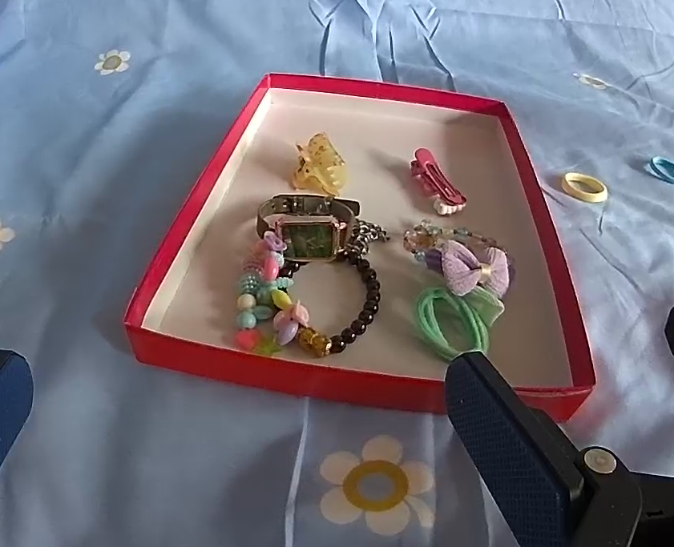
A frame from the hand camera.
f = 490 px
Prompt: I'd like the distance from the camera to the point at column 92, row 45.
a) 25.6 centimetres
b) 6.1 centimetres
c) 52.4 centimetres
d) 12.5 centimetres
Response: c)

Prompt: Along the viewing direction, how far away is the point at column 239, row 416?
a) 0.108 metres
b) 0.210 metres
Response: b)

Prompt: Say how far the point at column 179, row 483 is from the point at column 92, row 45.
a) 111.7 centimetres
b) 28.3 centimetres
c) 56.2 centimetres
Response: c)

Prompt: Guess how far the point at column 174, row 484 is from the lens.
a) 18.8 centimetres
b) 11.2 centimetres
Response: a)

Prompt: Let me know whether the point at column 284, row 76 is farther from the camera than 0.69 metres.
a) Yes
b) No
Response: b)

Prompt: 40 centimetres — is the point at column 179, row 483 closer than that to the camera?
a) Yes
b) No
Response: a)

